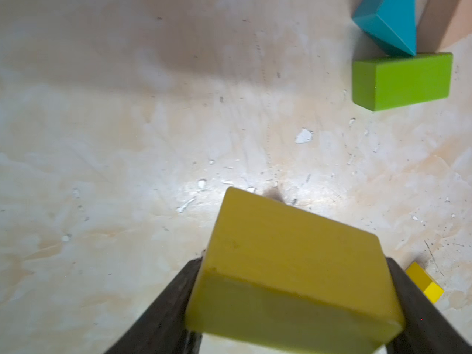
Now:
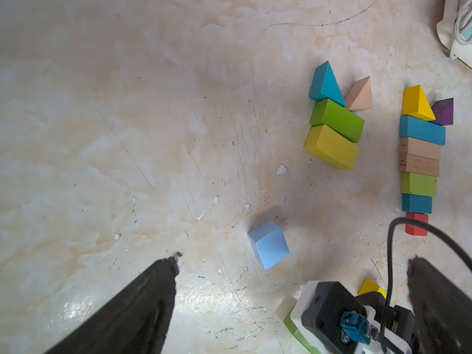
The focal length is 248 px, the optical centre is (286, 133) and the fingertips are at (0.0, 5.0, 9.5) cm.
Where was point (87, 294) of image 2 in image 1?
[49, 300]
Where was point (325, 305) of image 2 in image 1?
out of view
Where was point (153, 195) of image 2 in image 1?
[104, 184]
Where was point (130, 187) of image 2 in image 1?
[65, 175]
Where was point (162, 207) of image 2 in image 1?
[122, 198]
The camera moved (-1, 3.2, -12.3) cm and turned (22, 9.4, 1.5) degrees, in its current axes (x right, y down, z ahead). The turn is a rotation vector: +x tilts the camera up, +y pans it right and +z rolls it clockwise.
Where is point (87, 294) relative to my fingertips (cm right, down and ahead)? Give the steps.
In image 1: (49, 300)
Lens distortion: small
With the camera's turn undone = (49, 300) rotated by (-22, -9.4, -1.5) degrees = (-232, 619)
Disparity in y = 619 - 294 = 325 px
Pixels from centre = 619 - 133 = 486 px
Depth = (focal length × move down - pixels from centre × move ahead) / disparity = (248 × 3.2 - 486 × (-12.3)) / 325 = (793.6 - (-5977.8)) / 325 = 6771.4 / 325 = 20.8 cm
Right of the camera ≈ -16.7 cm
Down from the camera ≈ 12.7 cm
From the fingertips = (right, down, depth) - fingertips = (-16.7, 12.7, 20.8) - (0.0, 5.0, 9.5) = (-16.7, 7.7, 11.3) cm
Is that point where the fingertips would close? no
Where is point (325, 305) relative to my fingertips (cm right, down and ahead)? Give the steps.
In image 1: out of view, so can't triangulate
Depth by eye ≈ 16.9 cm
Right of the camera ≈ 2.7 cm
Down from the camera ≈ 11.0 cm
From the fingertips = (right, down, depth) - fingertips = (2.7, 11.0, 16.9) - (0.0, 5.0, 9.5) = (2.7, 6.0, 7.4) cm
Is that point where the fingertips would close? no
